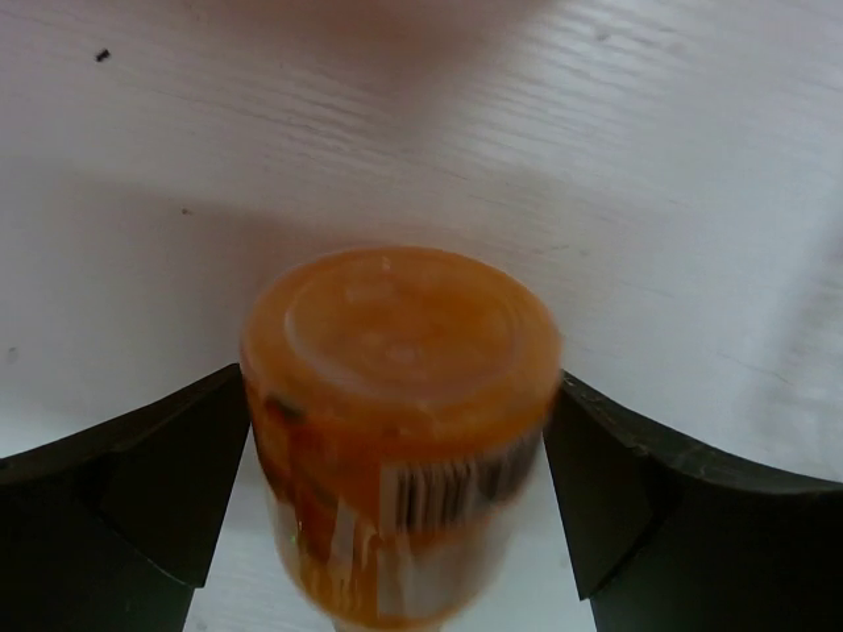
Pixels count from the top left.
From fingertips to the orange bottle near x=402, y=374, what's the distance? About 4.1 cm from the orange bottle near x=402, y=374.
